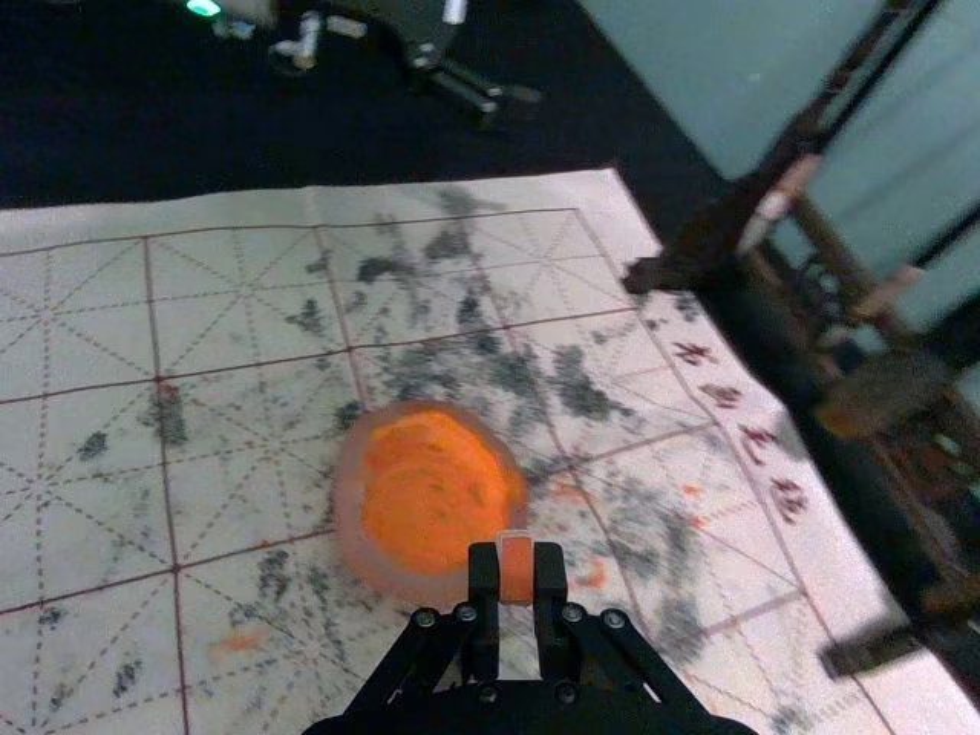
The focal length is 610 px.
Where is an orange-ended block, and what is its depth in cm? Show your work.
Pixel: (515, 547)
Opposite edges: (516, 536), (516, 604)
Span in the image = 604 - 536 = 68 px
Real span ≈ 1.6 cm
Depth = focal length * real span / span in the image = 610 * 1.6 / 68 = 14.4 cm
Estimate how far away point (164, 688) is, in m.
0.232
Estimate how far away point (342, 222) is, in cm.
39.5
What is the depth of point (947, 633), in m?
0.260
